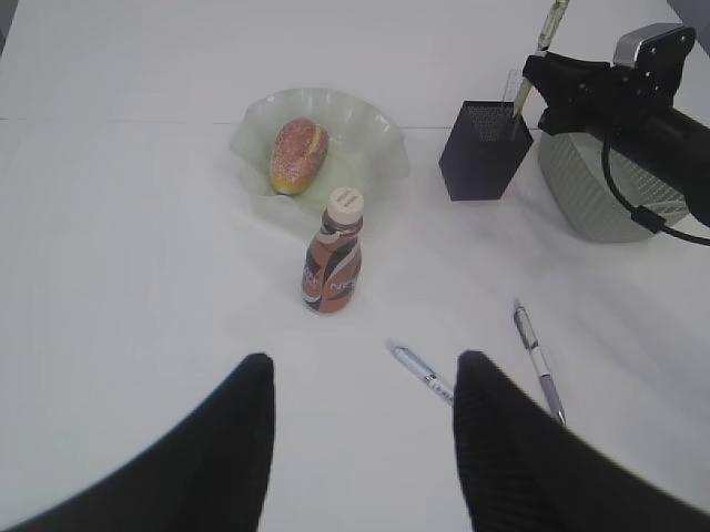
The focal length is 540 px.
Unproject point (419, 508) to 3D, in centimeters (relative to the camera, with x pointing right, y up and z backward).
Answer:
(5.8, -23.6, -49.8)

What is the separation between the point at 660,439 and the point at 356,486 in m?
0.324

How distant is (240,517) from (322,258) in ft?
1.422

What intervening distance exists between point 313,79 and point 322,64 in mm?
38

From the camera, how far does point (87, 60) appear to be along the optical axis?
2.512ft

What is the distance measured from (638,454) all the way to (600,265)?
0.766ft

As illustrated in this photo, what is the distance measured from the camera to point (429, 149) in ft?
2.529

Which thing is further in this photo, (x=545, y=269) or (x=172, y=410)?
(x=545, y=269)

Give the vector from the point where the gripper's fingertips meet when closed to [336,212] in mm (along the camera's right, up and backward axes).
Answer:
(-19, 63, -356)

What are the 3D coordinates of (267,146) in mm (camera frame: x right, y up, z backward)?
(-110, 127, -685)

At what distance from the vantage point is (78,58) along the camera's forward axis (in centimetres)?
76.6

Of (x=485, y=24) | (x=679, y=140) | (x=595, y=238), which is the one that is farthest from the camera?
(x=485, y=24)

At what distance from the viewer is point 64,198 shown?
0.631m

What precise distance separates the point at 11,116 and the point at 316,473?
57.2cm

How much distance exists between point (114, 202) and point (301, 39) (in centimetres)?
40.8

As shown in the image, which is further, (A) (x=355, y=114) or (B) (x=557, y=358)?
(A) (x=355, y=114)

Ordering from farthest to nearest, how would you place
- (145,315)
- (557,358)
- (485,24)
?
(485,24) → (557,358) → (145,315)

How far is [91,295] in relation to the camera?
0.567 meters

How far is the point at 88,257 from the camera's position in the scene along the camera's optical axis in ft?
1.941

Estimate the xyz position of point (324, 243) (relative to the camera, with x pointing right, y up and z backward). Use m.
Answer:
(-0.030, 0.005, -0.512)

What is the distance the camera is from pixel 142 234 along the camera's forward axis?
0.618 metres

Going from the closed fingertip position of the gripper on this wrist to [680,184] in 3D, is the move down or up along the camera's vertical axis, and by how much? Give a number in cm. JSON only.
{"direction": "up", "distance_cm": 8.6}

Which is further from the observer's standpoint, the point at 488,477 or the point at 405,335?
the point at 405,335

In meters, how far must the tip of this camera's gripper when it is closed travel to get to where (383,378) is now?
0.456

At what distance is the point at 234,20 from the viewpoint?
2.848 ft

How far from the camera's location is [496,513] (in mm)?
91

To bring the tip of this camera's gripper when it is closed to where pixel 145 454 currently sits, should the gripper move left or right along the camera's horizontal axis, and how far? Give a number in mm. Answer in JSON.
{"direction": "left", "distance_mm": 33}
